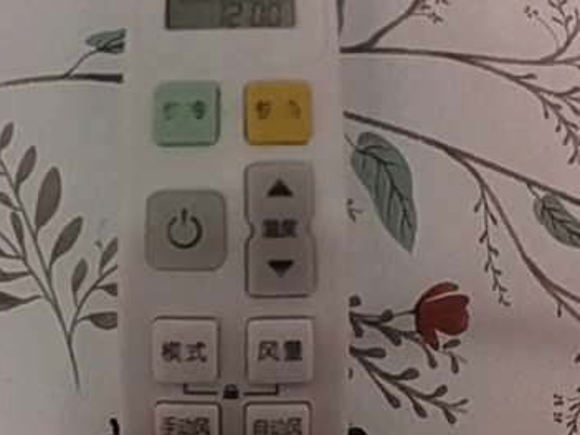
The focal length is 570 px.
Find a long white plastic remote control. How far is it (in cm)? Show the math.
Pixel: (232, 288)
Endpoints: (126, 200), (344, 200)
Span in pixels = 344 − 126 = 218 px
Actual span ≈ 3.3 cm
Distance from the camera = focal length × actual span / span in pixels = 570 × 3.3 / 218 = 8.6 cm
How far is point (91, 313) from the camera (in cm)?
10.1
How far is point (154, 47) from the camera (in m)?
0.089
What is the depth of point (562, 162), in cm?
10.4
